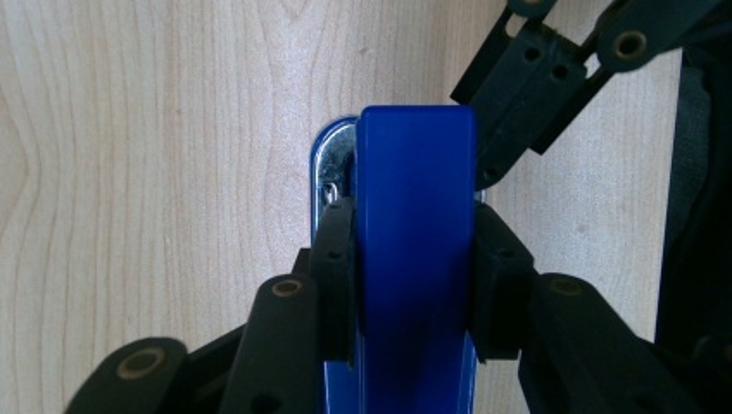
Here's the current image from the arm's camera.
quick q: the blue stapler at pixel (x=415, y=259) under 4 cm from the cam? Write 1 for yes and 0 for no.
0
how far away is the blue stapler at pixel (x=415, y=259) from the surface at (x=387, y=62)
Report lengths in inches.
Close to 3.3 in.
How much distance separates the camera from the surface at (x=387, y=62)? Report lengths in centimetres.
Depth: 12.8 cm.
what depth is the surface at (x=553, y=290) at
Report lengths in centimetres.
Looks like 6.2 cm.
